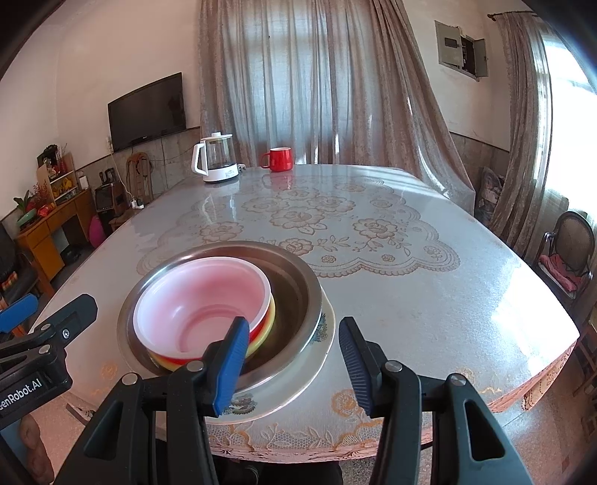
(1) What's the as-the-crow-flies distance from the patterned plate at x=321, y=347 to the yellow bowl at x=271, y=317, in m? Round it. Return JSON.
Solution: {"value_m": 0.05}
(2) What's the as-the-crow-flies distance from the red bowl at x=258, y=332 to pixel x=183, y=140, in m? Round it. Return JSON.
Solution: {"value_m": 2.29}
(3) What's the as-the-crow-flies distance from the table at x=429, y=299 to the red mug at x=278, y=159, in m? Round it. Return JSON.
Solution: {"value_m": 0.72}
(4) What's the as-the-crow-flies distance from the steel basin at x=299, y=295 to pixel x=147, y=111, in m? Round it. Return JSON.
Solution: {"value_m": 2.48}
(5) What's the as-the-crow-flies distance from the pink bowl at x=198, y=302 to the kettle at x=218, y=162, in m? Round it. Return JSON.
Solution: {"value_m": 0.66}
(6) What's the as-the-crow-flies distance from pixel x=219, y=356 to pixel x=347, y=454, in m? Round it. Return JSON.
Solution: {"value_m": 0.14}
